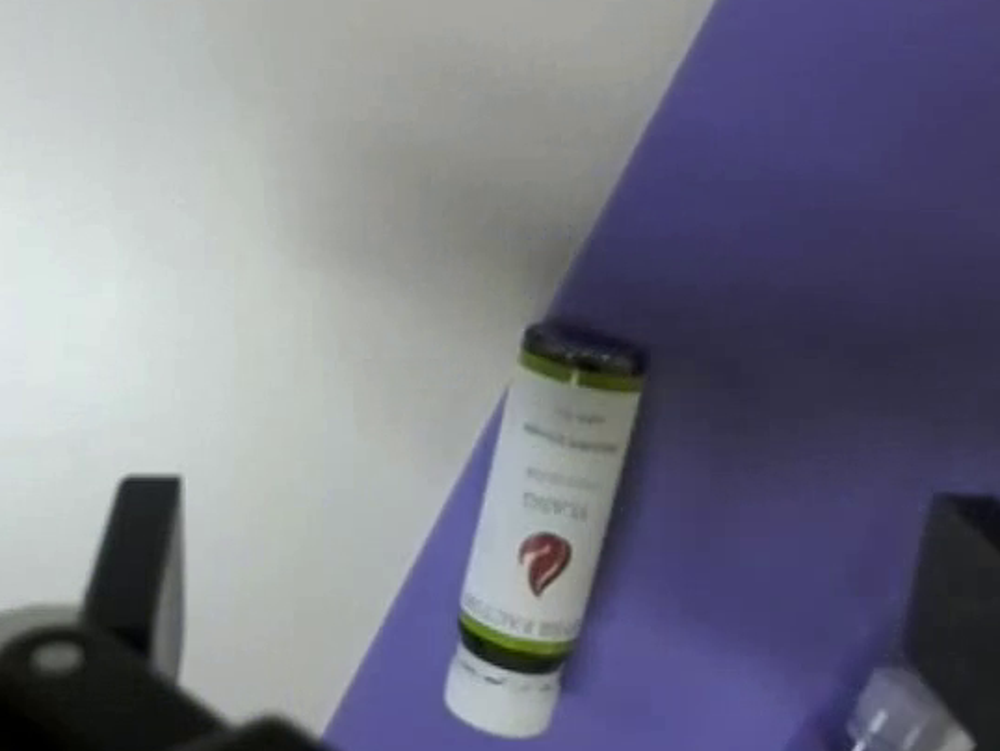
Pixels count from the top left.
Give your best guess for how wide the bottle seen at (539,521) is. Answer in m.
0.024

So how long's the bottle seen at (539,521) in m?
0.082

